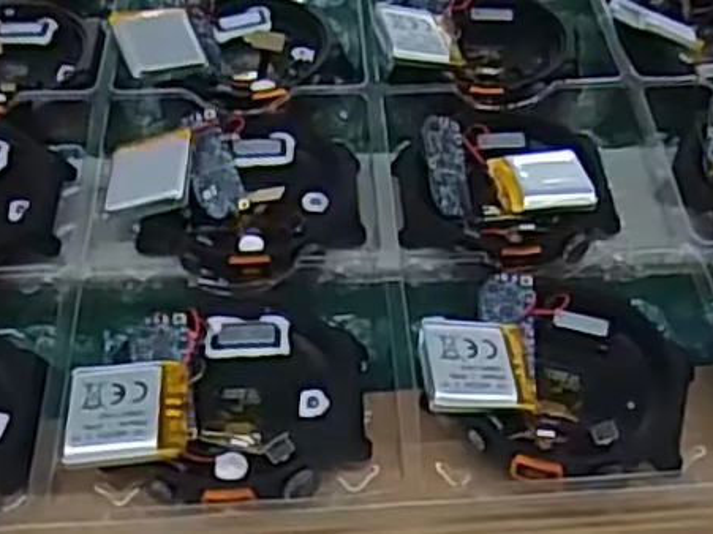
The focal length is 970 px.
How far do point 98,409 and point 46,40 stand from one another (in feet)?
0.457

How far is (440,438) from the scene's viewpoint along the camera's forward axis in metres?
0.208

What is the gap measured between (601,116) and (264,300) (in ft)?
0.374

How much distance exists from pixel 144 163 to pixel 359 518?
101mm

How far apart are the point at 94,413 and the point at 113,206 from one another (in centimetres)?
5.9

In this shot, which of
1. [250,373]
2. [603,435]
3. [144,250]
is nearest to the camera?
[603,435]

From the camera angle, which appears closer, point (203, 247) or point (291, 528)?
point (291, 528)

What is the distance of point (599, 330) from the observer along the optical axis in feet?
0.714

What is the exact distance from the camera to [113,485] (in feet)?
0.660

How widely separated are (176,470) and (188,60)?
0.404ft

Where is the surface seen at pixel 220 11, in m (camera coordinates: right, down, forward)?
(-0.040, -0.076, 0.291)

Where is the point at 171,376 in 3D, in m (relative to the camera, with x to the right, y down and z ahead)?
(-0.037, 0.022, 0.198)

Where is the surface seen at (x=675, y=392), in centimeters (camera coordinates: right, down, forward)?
(6.8, 2.7, 20.4)

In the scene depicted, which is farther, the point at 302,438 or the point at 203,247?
the point at 203,247

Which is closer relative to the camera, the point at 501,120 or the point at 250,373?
the point at 250,373

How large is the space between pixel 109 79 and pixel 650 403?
159 millimetres

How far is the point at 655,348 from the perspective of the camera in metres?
0.213

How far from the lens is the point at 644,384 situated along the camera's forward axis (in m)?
0.211

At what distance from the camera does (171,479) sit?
192 millimetres

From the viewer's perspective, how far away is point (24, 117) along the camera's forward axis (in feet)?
0.849

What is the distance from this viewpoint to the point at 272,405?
0.210m

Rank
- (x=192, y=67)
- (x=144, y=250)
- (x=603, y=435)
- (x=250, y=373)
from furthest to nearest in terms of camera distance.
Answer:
1. (x=192, y=67)
2. (x=144, y=250)
3. (x=250, y=373)
4. (x=603, y=435)

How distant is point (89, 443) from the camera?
190mm
